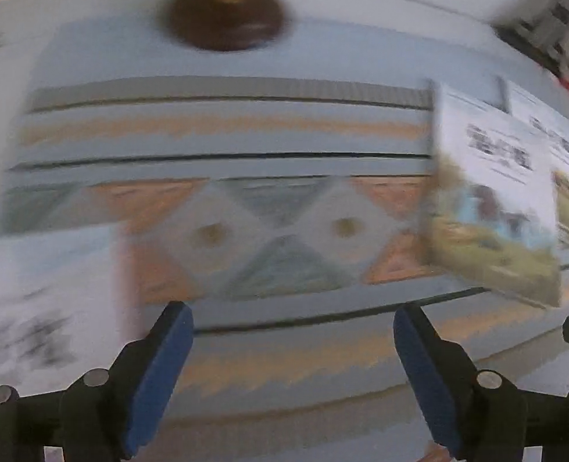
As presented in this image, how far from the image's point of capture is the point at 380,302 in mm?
249

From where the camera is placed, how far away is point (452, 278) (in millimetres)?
267

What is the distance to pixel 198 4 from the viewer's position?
0.309 metres

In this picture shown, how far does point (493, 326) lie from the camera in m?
0.259

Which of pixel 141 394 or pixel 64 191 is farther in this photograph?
pixel 64 191

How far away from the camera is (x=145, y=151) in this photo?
0.256 meters

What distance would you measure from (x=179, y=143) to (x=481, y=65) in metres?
0.410

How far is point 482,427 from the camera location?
6.2cm

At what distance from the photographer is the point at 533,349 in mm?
257

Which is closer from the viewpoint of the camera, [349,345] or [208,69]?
[349,345]

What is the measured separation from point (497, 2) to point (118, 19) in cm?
56.9

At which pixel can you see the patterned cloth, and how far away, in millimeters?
[294, 174], 274 millimeters

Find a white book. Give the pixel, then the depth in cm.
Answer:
(15,321), 17.4 cm

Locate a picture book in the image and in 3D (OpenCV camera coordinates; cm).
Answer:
(492, 205), at (20.0, -2.3, 30.2)

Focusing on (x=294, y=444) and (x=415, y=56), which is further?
(x=415, y=56)

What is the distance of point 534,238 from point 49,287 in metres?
0.415

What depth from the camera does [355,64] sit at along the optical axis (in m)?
0.340

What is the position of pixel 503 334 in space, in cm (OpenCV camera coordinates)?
(18.7, 9.2, 25.7)

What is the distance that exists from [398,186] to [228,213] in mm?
143

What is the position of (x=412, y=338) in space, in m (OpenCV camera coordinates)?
(0.038, 0.032, 0.098)
